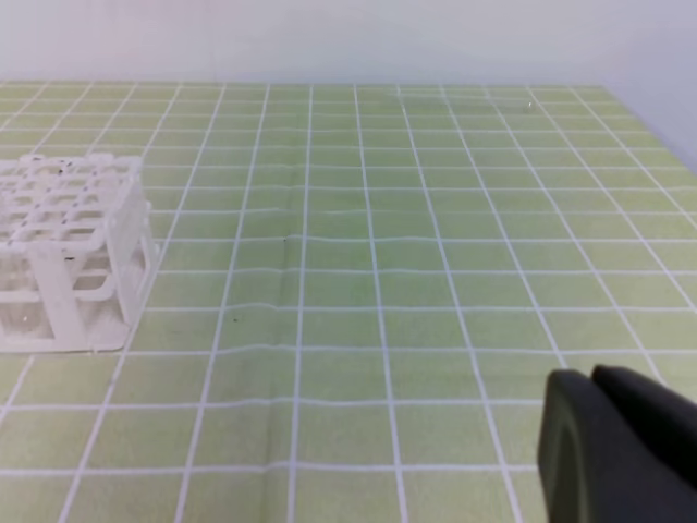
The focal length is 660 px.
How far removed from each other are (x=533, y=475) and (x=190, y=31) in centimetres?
59.7

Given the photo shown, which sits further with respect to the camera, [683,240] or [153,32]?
[153,32]

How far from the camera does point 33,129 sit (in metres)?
0.610

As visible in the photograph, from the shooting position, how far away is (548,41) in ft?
2.372

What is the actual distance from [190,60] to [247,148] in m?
0.207

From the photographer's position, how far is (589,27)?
71.5 cm

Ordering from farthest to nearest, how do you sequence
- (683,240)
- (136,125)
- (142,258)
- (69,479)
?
(136,125), (683,240), (142,258), (69,479)

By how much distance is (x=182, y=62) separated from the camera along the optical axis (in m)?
0.729

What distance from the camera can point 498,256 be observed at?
443mm

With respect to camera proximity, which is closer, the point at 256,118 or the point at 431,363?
the point at 431,363

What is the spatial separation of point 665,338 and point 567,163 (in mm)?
236

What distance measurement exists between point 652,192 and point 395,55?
325 mm

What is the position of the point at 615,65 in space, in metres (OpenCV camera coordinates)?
(0.308, -0.237, 0.738)

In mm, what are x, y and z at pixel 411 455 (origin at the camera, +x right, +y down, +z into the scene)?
(33, 79, 300)

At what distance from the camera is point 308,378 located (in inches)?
13.39

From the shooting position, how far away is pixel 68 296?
1.094ft

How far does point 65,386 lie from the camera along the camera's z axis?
0.333 m

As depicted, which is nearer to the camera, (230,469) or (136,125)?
(230,469)

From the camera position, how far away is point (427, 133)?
622 mm

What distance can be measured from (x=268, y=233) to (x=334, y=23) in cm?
34.7

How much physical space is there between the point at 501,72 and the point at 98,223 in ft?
1.796

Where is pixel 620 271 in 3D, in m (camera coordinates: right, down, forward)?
(0.183, -0.006, 0.431)

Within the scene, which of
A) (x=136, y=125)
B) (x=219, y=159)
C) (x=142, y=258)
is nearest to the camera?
(x=142, y=258)
